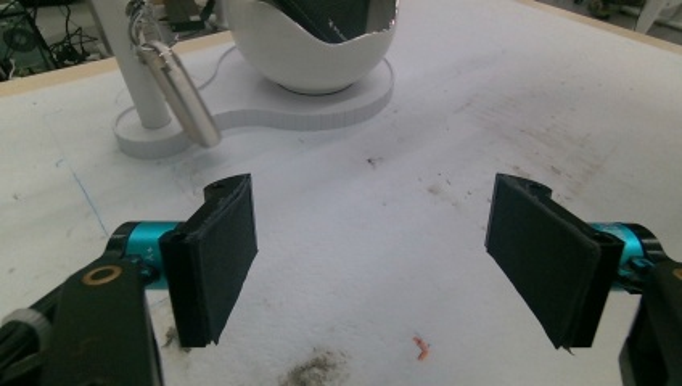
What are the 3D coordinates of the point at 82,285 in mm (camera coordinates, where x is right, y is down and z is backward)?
(-46, 16, -62)

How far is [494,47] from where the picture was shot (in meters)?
0.432

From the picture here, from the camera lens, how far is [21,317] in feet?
0.200

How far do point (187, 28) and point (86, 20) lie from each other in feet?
1.770

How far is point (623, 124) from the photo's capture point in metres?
0.325

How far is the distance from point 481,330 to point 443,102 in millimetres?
221

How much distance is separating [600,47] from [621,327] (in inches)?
16.94

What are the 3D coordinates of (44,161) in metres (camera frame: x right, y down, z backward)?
(-0.207, -0.022, -0.241)

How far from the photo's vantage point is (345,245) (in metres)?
0.208

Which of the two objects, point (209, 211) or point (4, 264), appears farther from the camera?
point (4, 264)

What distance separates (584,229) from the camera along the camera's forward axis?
2.93 inches

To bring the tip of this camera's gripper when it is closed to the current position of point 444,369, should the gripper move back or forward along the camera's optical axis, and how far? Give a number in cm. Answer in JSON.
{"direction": "forward", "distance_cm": 4.9}

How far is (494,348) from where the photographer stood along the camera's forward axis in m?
0.170

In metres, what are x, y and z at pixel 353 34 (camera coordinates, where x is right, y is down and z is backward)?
(0.009, -0.124, -0.273)

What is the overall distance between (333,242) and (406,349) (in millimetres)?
72

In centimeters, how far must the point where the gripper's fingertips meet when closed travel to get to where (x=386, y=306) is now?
8.7

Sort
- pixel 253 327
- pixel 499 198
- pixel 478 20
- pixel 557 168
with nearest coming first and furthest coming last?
pixel 499 198 → pixel 253 327 → pixel 557 168 → pixel 478 20

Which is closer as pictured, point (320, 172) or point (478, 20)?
point (320, 172)

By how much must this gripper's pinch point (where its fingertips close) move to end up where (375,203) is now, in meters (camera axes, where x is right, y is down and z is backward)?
(0.013, -0.001, -0.119)

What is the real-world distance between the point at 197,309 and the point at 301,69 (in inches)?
8.57

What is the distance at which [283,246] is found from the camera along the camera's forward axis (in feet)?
0.671

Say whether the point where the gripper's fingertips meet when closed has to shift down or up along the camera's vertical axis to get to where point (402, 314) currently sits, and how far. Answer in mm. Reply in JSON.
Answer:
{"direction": "down", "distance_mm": 55}

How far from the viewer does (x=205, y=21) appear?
1.892 metres

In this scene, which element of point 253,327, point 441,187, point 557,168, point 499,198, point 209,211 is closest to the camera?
point 209,211

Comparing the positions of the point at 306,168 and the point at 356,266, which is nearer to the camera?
the point at 356,266

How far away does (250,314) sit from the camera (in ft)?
0.572

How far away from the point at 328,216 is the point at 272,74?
0.126 m
